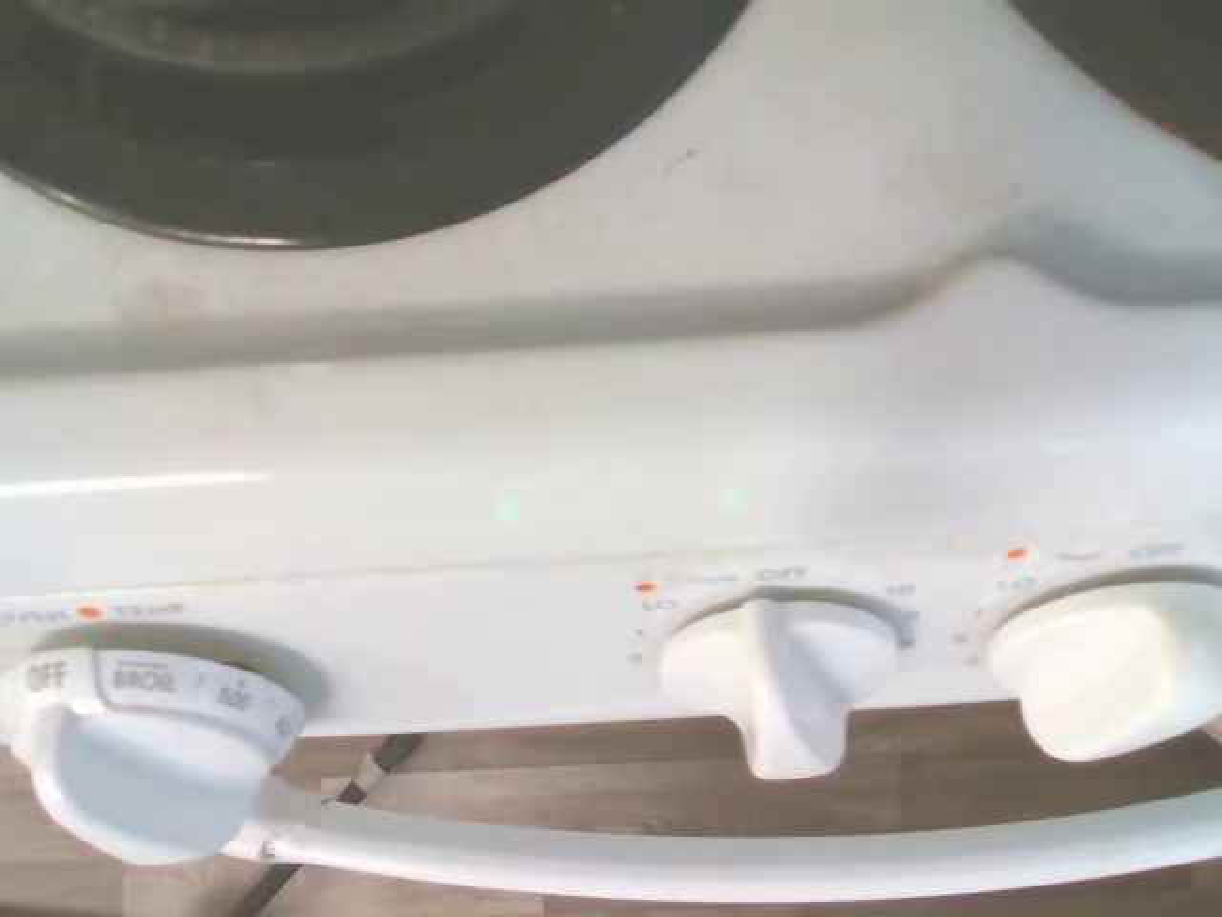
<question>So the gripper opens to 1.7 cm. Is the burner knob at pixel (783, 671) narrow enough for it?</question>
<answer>no</answer>
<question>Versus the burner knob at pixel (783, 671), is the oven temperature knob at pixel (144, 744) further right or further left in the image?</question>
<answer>left</answer>
